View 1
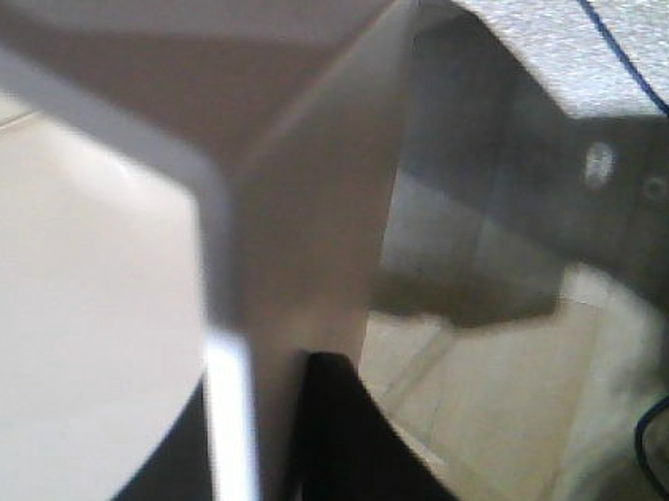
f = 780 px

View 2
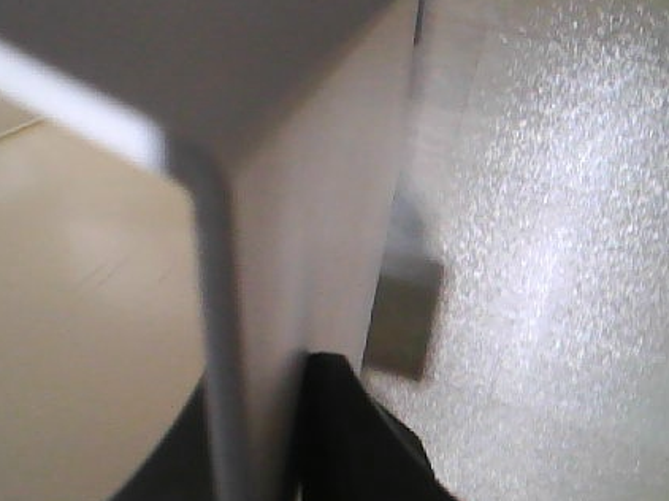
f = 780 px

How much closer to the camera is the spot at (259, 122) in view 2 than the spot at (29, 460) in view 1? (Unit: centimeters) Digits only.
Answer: 20.0
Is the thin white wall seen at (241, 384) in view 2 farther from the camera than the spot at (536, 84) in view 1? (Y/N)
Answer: N
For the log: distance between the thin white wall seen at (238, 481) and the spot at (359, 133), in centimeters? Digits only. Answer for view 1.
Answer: 9.7
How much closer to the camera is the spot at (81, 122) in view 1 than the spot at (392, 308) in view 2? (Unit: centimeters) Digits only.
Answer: 72.7
